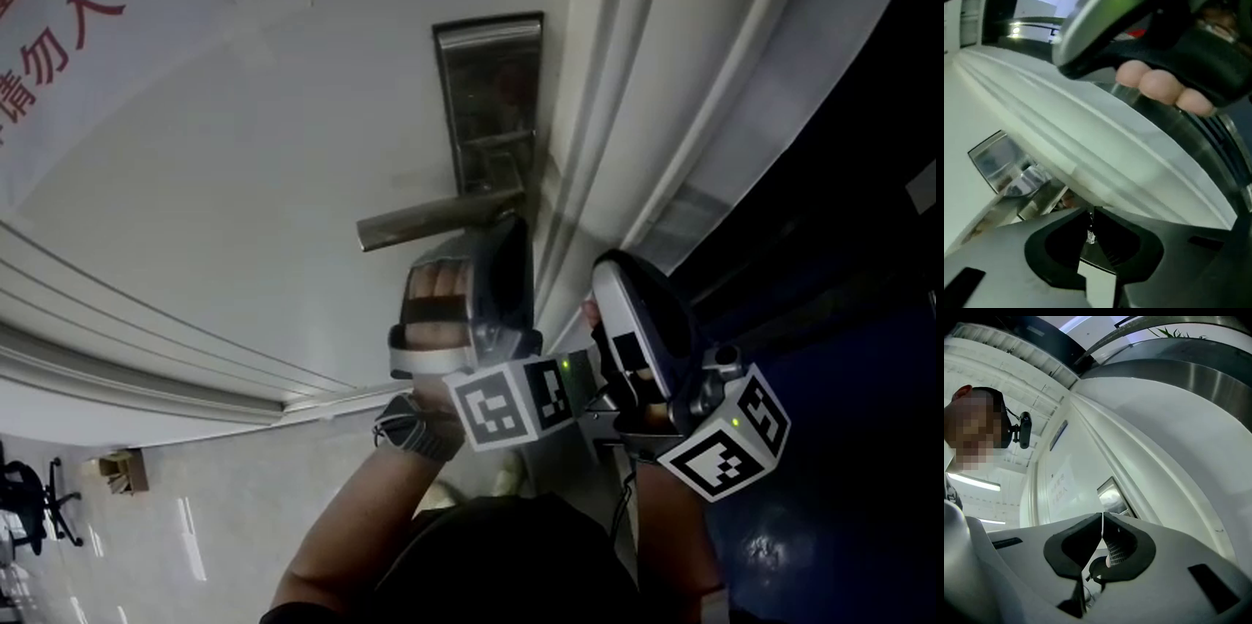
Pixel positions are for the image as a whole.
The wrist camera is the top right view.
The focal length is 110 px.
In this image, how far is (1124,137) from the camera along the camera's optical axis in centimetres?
17.8

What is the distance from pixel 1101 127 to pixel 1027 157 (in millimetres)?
120

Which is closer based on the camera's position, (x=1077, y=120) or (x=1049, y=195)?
(x=1049, y=195)

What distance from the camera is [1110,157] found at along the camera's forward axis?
15.7 centimetres

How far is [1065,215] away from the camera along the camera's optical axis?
0.08m

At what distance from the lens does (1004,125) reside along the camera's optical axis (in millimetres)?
149

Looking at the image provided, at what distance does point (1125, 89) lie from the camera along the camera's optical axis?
0.34 m

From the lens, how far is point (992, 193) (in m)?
0.10

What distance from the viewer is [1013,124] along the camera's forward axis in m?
0.15

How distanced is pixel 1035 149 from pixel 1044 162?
0.03m

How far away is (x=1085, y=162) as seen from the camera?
0.14 metres

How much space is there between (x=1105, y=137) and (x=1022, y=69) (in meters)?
0.26

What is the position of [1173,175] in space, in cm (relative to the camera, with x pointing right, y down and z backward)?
(13.9, 3.9, -18.1)

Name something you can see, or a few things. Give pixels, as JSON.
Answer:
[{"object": "key", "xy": [1091, 236]}]

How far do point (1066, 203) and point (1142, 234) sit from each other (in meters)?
0.09

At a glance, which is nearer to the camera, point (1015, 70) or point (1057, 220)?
point (1057, 220)

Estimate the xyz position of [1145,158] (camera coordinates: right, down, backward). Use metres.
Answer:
(0.079, 0.007, -0.175)

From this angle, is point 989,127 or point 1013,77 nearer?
point 989,127
